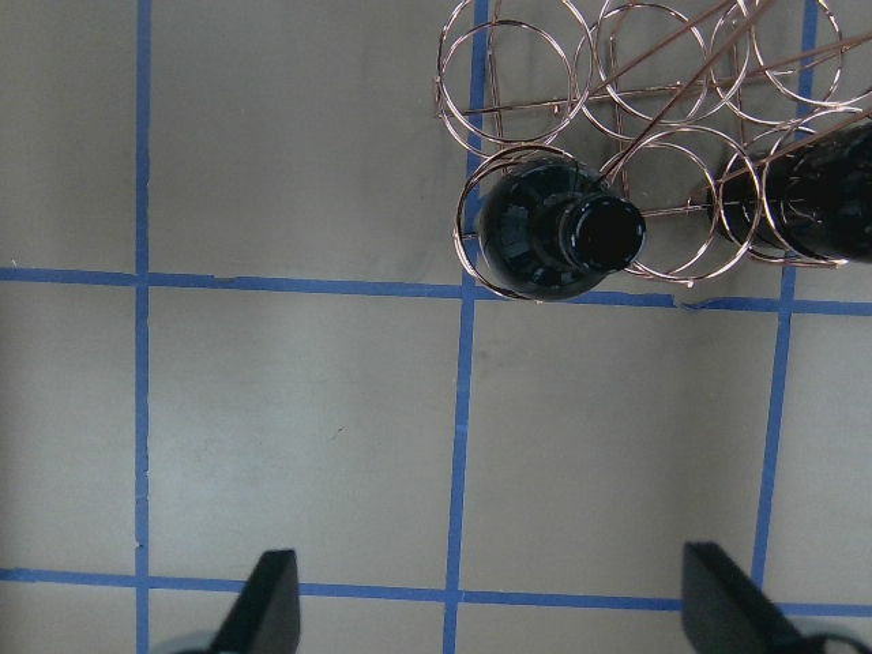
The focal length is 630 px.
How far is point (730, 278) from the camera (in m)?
0.47
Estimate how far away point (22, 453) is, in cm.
48.5
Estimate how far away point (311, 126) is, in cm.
45.8
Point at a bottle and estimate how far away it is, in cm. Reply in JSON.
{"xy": [532, 205], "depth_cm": 29.5}
